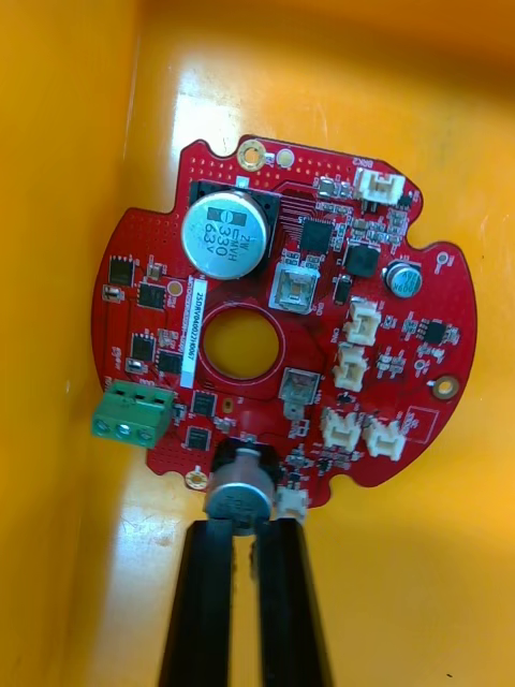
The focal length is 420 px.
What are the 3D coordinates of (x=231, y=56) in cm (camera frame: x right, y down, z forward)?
(-0.4, -6.6, 10.0)

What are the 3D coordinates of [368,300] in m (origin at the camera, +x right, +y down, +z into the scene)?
(0.031, -0.008, 0.107)

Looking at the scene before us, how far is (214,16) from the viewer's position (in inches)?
3.84

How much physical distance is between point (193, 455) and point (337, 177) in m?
0.08

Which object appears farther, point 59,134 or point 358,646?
point 358,646

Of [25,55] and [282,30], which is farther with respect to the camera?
[282,30]

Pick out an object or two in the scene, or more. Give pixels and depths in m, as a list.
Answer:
- circuit board (281, 318): 0.107 m

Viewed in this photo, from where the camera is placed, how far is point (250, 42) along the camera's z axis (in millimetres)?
99

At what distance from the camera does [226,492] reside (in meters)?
0.10

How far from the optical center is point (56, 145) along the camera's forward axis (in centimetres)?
7.2

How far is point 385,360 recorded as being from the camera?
110mm

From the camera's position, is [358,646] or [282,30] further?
[358,646]

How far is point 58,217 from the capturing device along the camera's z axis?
78mm

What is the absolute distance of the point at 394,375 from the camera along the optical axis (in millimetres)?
111

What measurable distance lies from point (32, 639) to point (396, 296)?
127mm

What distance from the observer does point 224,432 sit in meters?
0.11

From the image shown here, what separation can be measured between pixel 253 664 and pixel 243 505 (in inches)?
2.93

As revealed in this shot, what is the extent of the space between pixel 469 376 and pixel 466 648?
92 mm
